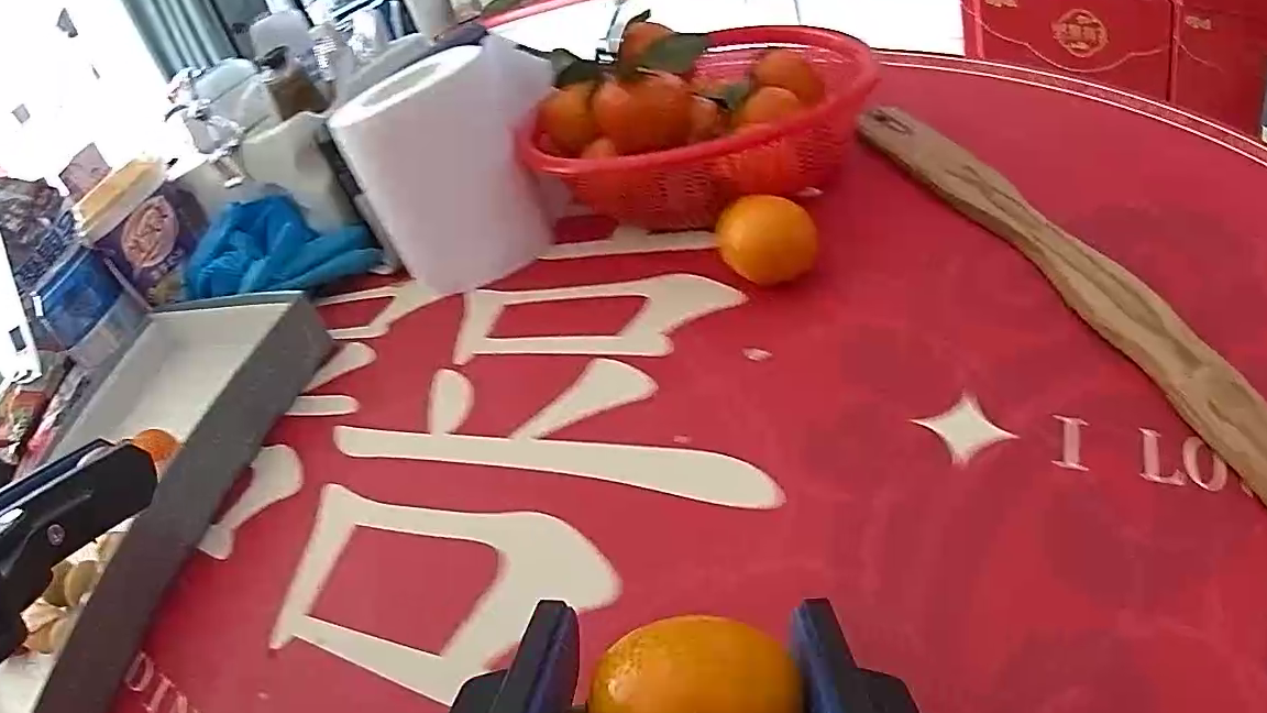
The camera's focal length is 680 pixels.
farther target (the loose orange, the long wooden stick): The loose orange.
width (the loose orange): 3.7 cm.
